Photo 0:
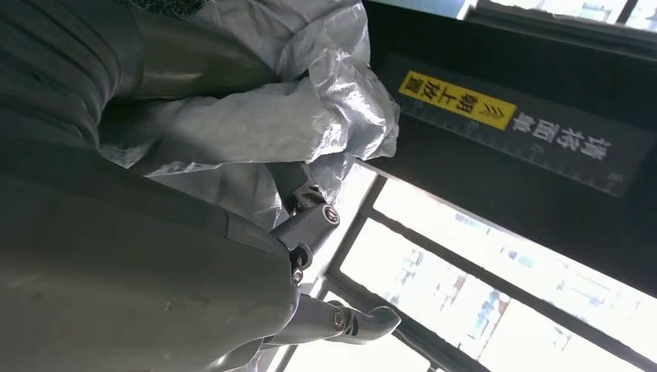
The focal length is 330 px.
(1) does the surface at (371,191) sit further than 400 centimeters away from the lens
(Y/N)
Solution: N
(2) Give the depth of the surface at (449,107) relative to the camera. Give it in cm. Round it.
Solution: Looks like 27 centimeters.
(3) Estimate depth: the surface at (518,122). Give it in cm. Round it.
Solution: About 25 centimeters from the camera.
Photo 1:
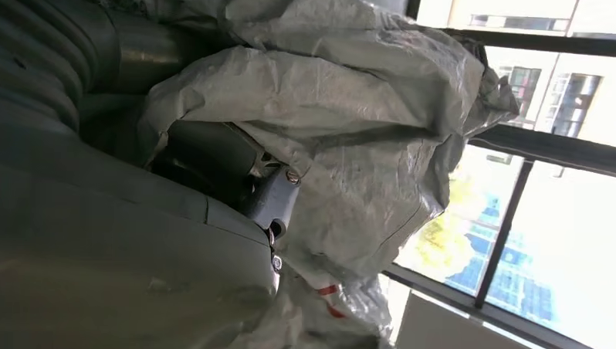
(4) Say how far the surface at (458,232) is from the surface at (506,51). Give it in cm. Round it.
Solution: 123 centimeters
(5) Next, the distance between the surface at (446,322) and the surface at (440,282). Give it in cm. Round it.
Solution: About 28 centimeters.
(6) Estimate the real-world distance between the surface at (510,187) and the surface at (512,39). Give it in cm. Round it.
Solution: Just about 90 centimeters.
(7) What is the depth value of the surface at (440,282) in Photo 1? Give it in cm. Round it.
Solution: Looks like 255 centimeters.
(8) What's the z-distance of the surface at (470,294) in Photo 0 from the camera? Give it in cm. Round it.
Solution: I'd say 220 centimeters.
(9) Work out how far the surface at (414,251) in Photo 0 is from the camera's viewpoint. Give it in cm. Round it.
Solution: It's 242 centimeters away.
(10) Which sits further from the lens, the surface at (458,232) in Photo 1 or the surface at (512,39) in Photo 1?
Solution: The surface at (458,232) in Photo 1 is further away.
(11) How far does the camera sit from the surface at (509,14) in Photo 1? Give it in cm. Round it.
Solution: The camera is 198 centimeters from the surface at (509,14) in Photo 1.
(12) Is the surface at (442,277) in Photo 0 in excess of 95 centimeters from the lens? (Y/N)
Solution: Y
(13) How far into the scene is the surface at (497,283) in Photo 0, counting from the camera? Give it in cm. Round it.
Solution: Maybe 215 centimeters.
